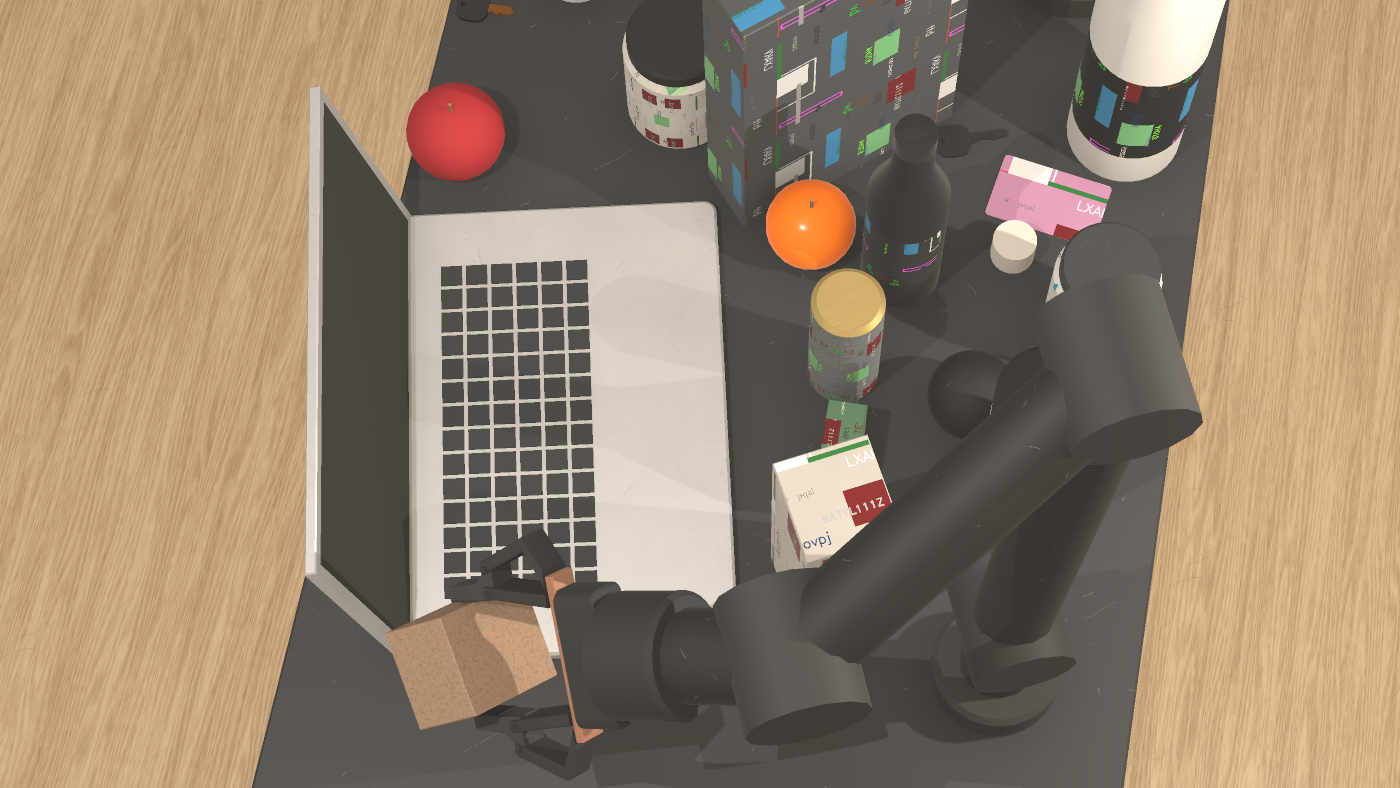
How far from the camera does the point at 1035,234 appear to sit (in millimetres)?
2040

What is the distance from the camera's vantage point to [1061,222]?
207.0 centimetres

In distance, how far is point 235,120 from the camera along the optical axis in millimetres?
2992

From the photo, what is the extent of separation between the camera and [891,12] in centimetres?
188.5

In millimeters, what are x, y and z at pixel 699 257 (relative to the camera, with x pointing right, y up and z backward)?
(0, 104, -2052)

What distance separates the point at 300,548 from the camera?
280.9cm

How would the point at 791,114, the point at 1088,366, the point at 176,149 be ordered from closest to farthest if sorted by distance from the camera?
the point at 1088,366, the point at 791,114, the point at 176,149

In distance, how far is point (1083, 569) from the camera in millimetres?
1969

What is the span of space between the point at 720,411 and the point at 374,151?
42.33 inches

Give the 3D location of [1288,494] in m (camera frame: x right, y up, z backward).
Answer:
(0.611, -0.104, -2.810)

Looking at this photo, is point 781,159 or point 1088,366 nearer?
point 1088,366

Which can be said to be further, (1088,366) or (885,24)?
(885,24)

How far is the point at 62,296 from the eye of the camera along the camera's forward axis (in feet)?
9.575

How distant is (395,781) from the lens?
75.63 inches

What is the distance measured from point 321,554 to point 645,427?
1.083 ft

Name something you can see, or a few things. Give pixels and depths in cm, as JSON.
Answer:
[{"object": "jar", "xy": [667, 72], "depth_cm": 199.6}, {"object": "box", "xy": [469, 659], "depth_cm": 157.2}]

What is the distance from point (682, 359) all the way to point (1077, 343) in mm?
670

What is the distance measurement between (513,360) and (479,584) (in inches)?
18.28
